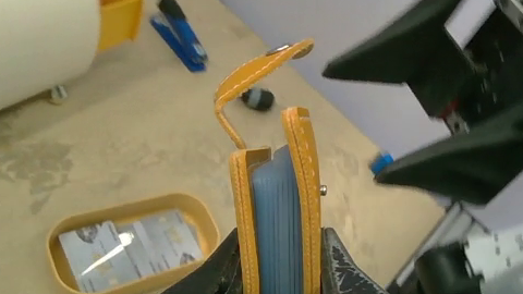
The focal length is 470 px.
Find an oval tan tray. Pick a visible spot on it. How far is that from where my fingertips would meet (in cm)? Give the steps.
Where the fingertips would meet: pixel (288, 237), depth ≈ 14.8 cm
Oval tan tray: pixel (128, 212), depth ≈ 57.5 cm
Forward = object depth - fingertip depth = 57.5 - 14.8 = 42.7 cm
Right of the fingertips ≈ -22.0 cm
Down from the fingertips ≈ 4.2 cm
Distance = √(forward² + right² + down²) = √(42.7² + (-22.0)² + 4.2²) = 48.2 cm
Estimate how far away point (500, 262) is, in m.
0.566
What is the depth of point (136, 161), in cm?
65.4
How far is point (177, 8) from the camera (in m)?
0.835
